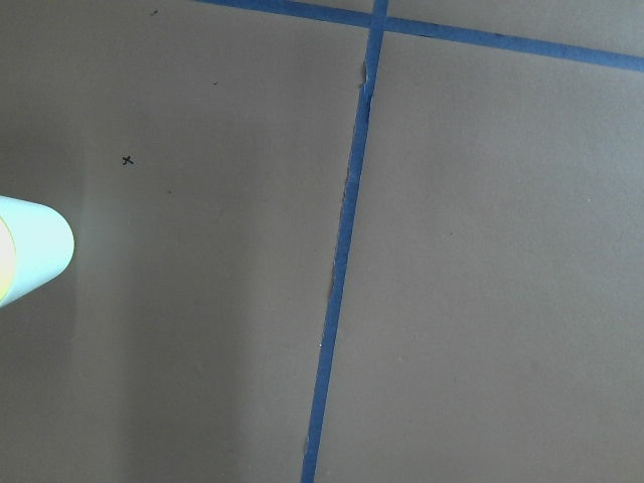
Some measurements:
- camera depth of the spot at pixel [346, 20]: 33.5 centimetres
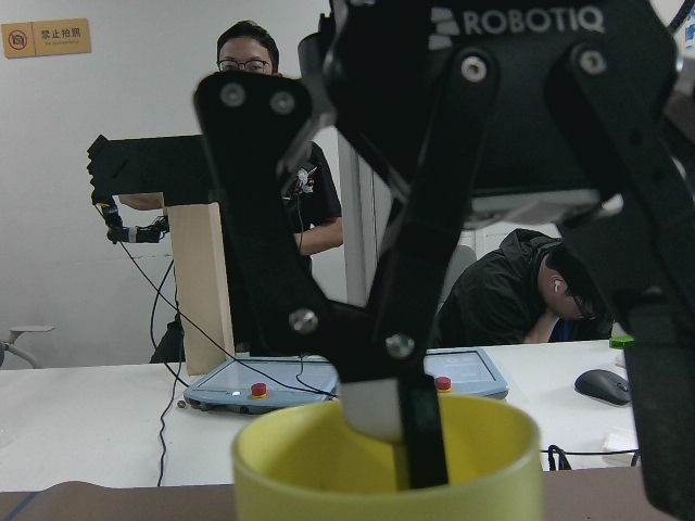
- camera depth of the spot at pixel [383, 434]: 12.1 centimetres
